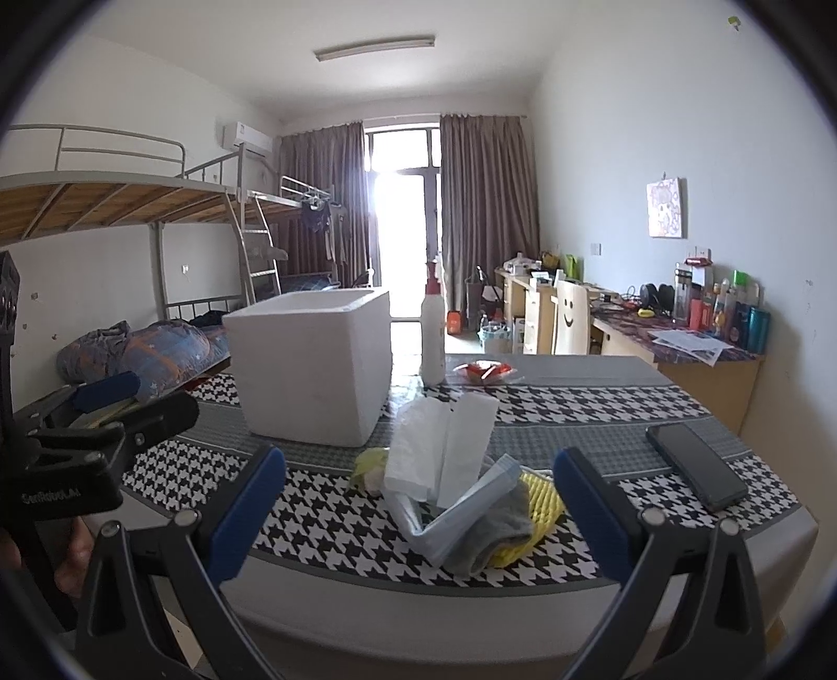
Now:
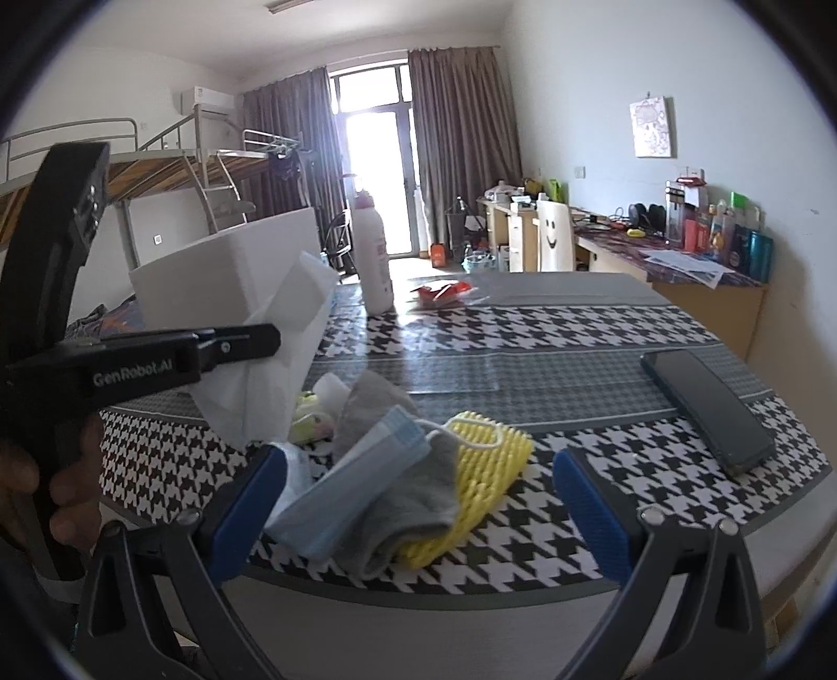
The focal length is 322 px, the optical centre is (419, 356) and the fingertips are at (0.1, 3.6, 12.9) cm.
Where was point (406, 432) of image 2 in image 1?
[513, 470]
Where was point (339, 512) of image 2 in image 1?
[456, 530]
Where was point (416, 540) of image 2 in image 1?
[507, 546]
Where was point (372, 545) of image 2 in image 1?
[476, 553]
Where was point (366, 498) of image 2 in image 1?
[473, 520]
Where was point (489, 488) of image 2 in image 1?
[547, 516]
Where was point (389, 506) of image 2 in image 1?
[488, 525]
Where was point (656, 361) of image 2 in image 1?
[657, 433]
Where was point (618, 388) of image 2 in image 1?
[628, 454]
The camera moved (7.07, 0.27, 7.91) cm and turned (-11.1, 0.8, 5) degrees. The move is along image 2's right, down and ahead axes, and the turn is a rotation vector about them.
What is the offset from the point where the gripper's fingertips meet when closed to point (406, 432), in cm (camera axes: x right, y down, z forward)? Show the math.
Match in image 1: (513, 470)
Lens distortion: too large to triangulate
Depth: about 13.6 cm
Right of the camera = (x - centre x) * depth / focal length = (406 - 419) * 13.6 / 322 = -0.5 cm
Down from the camera = (y - centre y) * depth / focal length = (432 - 356) * 13.6 / 322 = 3.2 cm
From the fingertips = (right, down, depth) - fingertips = (-0.5, 3.2, 13.6) - (0.1, 3.6, 12.9) = (-0.6, -0.4, 0.7) cm
Between the fingers? maybe
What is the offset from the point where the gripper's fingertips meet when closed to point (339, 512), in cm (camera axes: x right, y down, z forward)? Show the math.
Match in image 1: (456, 530)
Lens distortion: too large to triangulate
Depth: about 13.7 cm
Right of the camera: about -3.8 cm
Down from the camera: about 7.5 cm
From the fingertips = (right, down, depth) - fingertips = (-3.8, 7.5, 13.7) - (0.1, 3.6, 12.9) = (-3.9, 3.9, 0.8) cm
Between the fingers? no
